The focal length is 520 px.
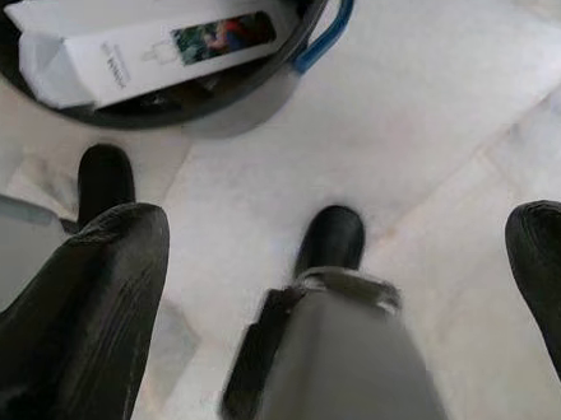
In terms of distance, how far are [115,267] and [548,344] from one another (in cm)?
7.5

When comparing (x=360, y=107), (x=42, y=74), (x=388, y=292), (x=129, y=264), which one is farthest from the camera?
(x=360, y=107)

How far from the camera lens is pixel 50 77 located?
356mm

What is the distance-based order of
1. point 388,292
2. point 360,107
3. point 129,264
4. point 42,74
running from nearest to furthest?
point 129,264
point 388,292
point 42,74
point 360,107

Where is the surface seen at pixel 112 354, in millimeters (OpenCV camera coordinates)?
(-23, 20, 72)

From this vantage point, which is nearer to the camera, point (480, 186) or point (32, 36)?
point (32, 36)

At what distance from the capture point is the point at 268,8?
473 mm

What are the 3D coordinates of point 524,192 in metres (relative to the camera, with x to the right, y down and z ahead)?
(0.285, -0.021, 0.615)

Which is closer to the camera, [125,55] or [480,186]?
[125,55]

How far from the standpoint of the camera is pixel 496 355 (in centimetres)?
62.9

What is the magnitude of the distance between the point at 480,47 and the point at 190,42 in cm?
35.5

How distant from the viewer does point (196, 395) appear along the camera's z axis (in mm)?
657

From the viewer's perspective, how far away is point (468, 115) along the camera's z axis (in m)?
0.606

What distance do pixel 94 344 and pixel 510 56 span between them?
634mm

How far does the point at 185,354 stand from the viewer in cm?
65.3

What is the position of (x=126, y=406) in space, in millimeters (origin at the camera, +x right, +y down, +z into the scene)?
(-24, 30, 81)

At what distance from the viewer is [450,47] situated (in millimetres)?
596

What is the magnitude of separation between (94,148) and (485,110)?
461 millimetres

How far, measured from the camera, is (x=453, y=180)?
615 mm

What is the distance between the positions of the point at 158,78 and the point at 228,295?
12.64 inches

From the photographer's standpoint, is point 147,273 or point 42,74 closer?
point 147,273

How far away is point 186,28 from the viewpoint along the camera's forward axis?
0.420 m

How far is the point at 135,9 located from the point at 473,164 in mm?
416
